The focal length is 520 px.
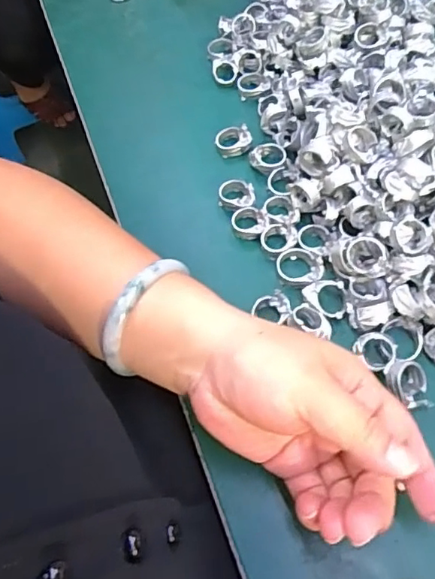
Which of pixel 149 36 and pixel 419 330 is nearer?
pixel 419 330

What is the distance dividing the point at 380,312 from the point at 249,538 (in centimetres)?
14.3

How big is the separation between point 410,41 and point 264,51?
13.0cm

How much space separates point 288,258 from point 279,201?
4.7cm

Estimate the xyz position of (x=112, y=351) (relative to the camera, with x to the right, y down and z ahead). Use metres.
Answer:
(-0.054, 0.029, 0.288)

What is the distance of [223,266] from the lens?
1.243 feet

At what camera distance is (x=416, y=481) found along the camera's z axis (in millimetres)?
266

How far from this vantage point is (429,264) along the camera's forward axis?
12.77 inches

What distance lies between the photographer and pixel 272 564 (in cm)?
30.2

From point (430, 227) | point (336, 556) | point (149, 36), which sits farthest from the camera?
point (149, 36)

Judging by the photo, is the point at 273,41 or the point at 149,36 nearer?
the point at 273,41

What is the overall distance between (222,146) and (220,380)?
0.723 feet

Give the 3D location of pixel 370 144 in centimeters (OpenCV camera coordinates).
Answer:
(11.0, -10.5, 35.1)

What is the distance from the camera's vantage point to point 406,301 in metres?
0.319

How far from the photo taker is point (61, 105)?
3.906ft

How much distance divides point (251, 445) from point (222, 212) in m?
0.176

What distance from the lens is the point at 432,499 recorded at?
263 mm

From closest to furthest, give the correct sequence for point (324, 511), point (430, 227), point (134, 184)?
1. point (324, 511)
2. point (430, 227)
3. point (134, 184)

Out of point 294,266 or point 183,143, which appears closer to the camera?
point 294,266

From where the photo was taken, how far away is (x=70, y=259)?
0.996 ft

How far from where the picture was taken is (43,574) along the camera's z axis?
194mm

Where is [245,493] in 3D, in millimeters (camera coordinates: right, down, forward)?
(17, 108, 316)

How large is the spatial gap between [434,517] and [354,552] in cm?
5.6
